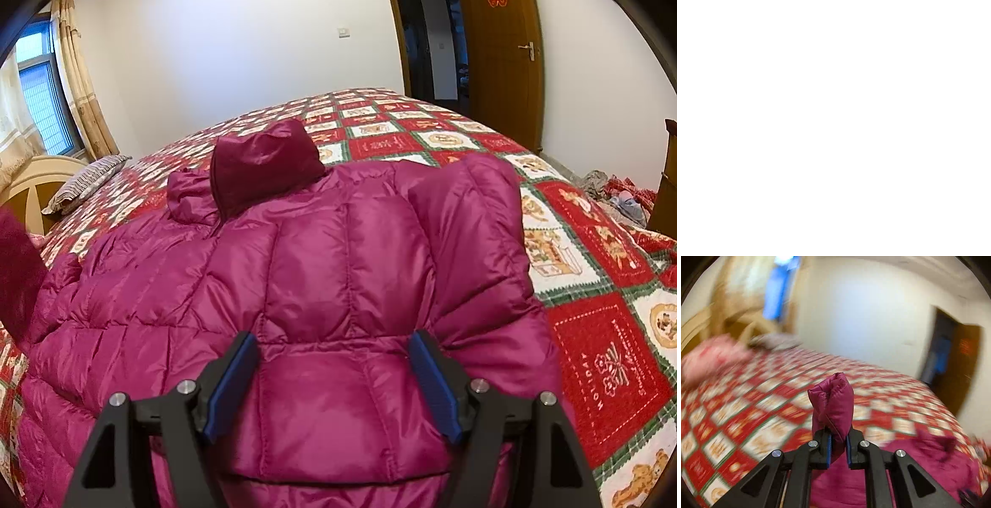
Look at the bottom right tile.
### In this photo, does point <876, 293> lie less than 900 millimeters from the point the shot was taken from?
A. Yes
B. No
B

### farther from camera: point <803, 431> or point <749, 468>?
A. point <803, 431>
B. point <749, 468>
A

### Which of these is closer to the viewer: point <856, 397> or point <803, 358>?
A. point <856, 397>
B. point <803, 358>
A

### So how far away from us is point <899, 301> in this picture?
A. 2607 millimeters
B. 1494 millimeters
B

### Give the depth of point <761, 342> relative to the camera.
A. 528 millimeters
B. 987 millimeters
C. 1846 millimeters
D. 282 millimeters
B

